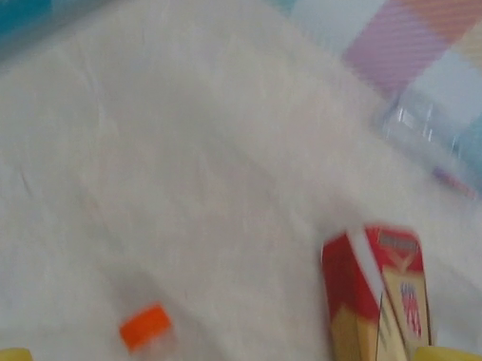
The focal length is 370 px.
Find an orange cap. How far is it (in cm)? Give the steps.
Position in the image: (151, 322)
Edge pixels: (122, 340), (166, 313)
Size in pixels = √((166 - 122)² + (340 - 313)²) = 52 px
True size ≈ 3.1 cm
Depth = focal length · true size / size in pixels = 370 · 3.1 / 52 = 22.1 cm
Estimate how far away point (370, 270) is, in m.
0.267
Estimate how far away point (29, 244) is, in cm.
24.8
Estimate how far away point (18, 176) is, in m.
0.263
